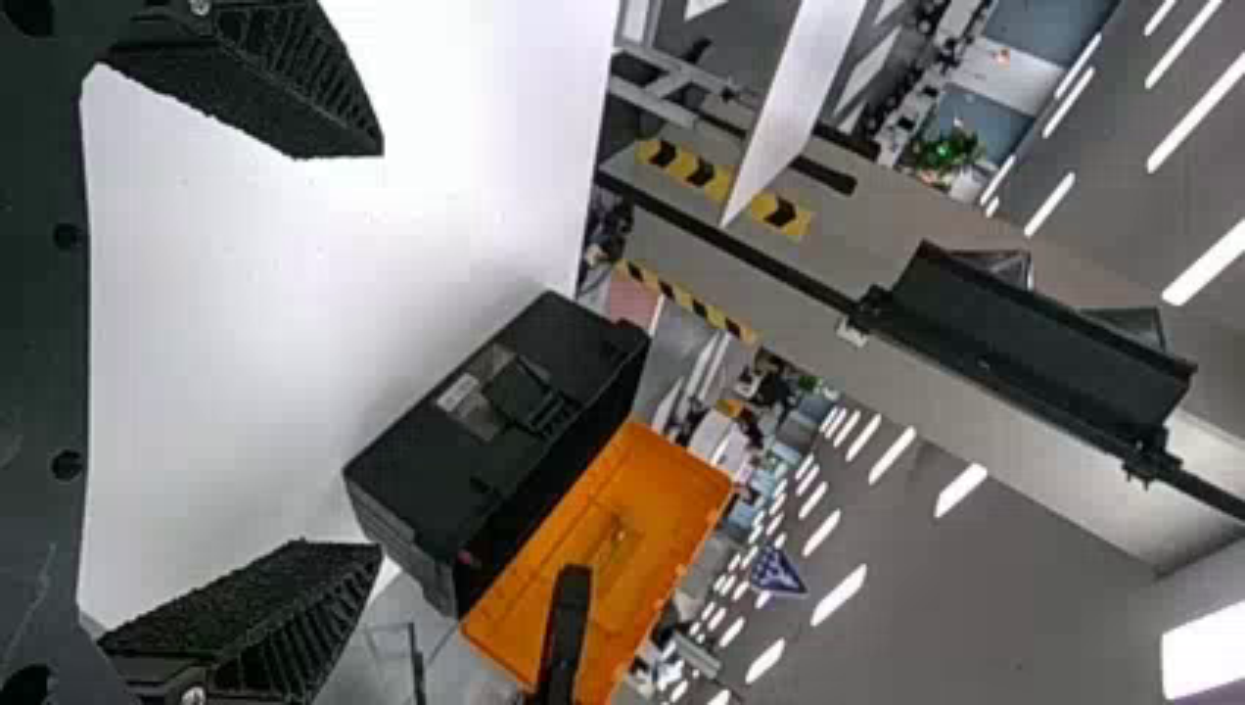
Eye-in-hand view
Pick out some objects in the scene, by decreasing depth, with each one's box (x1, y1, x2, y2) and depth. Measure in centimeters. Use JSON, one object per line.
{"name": "white panel", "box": [951, 35, 1066, 118], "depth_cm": 1016.0}
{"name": "green plant", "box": [913, 123, 984, 182], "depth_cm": 960.3}
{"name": "white panel", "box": [834, 26, 901, 115], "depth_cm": 699.2}
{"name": "blue triangular pennant", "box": [749, 546, 807, 596], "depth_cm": 524.8}
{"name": "black light fixture", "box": [596, 170, 1245, 523], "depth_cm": 160.8}
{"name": "white panel", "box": [722, 0, 866, 226], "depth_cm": 135.1}
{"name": "white panel", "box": [79, 0, 620, 626], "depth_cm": 42.4}

